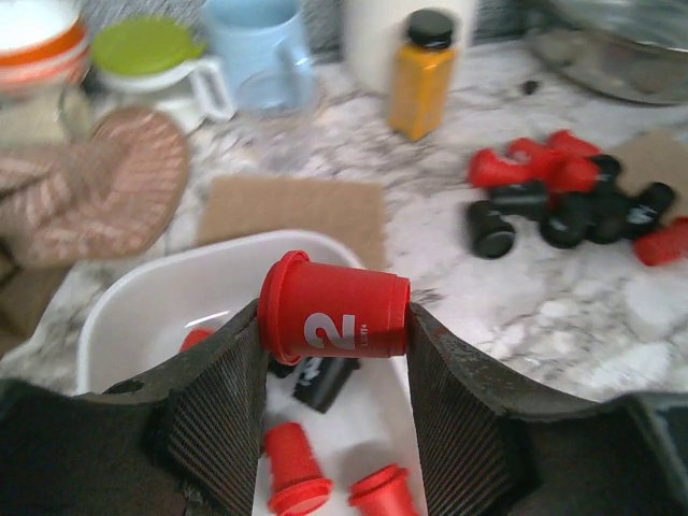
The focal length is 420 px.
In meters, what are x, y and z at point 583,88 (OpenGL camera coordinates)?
(0.272, 0.194, -0.473)

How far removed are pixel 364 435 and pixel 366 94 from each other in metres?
0.350

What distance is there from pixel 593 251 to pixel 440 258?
13.1 centimetres

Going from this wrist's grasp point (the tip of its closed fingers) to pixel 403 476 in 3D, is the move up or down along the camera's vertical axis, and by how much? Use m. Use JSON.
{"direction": "down", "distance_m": 0.097}

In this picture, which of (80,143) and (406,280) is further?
(80,143)

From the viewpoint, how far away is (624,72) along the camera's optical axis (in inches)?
16.98

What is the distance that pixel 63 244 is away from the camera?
0.312 m

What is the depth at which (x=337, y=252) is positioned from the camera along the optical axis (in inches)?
10.28

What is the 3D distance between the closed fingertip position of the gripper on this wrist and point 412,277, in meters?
0.188

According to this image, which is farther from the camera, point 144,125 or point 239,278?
point 144,125

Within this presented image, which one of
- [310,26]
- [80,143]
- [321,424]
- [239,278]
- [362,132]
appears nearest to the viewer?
[321,424]

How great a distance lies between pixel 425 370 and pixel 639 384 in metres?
0.260

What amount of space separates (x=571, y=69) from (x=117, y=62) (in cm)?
45.5

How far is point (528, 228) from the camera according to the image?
0.358 metres

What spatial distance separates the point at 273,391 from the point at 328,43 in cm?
43.4

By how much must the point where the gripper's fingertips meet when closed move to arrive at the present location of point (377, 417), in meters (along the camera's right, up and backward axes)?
(0.028, -0.082, -0.117)

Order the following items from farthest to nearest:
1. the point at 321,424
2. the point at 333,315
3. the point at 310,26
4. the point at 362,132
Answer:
the point at 310,26
the point at 362,132
the point at 321,424
the point at 333,315

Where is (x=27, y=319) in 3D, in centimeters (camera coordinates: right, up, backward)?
(-22.3, -4.2, -29.4)

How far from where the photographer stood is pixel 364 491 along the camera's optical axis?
0.707 ft

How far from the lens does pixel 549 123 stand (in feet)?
1.432

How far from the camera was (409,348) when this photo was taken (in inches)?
5.21

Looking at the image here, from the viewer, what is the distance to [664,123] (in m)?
0.442

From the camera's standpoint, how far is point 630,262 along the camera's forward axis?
1.117 ft

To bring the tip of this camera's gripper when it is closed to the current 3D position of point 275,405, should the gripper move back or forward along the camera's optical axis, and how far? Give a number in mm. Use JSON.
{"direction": "forward", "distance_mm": 120}

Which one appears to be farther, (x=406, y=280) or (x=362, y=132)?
(x=362, y=132)

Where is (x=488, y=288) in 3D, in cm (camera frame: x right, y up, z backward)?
(11.2, -2.2, -32.4)

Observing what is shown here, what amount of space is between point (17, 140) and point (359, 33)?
32.6 centimetres
